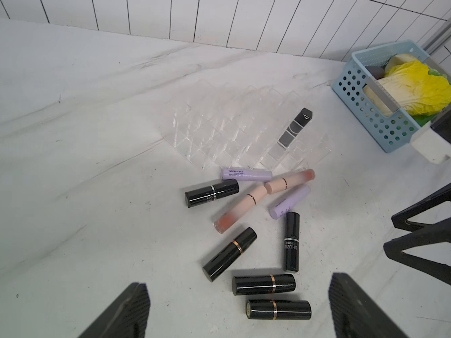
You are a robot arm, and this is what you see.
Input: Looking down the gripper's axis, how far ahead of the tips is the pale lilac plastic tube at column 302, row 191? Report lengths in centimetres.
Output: 23.9 cm
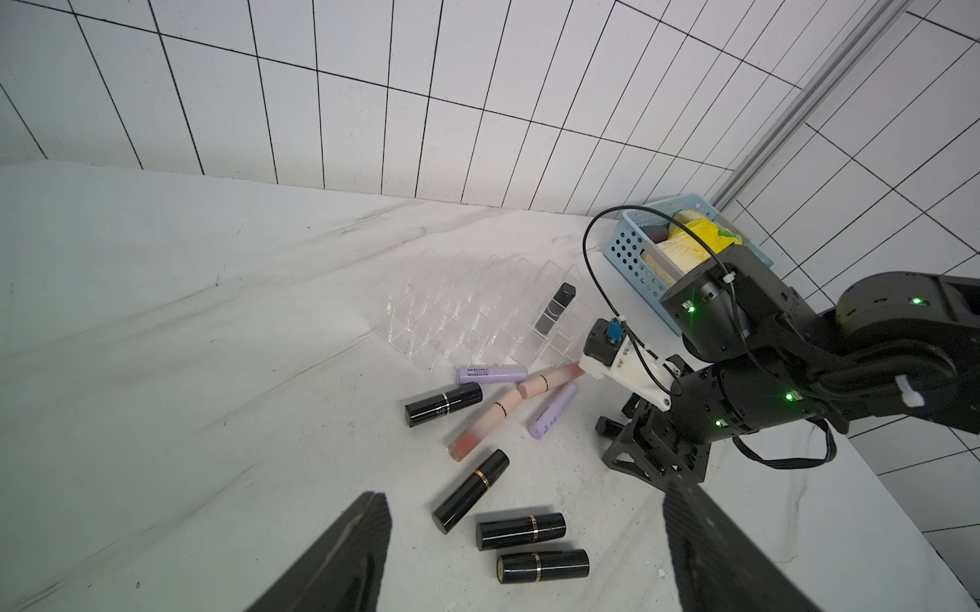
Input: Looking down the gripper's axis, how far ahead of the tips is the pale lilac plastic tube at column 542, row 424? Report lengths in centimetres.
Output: 21.0 cm
